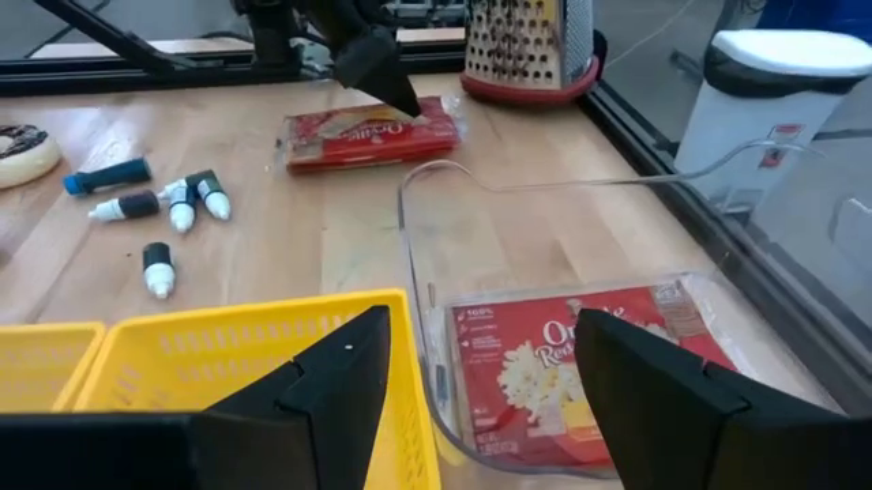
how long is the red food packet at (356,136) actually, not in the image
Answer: 16.3 centimeters
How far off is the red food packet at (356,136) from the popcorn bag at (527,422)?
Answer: 29.9 centimeters
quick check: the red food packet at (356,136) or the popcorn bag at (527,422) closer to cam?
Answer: the popcorn bag
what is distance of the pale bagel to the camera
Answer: 39.9 centimeters
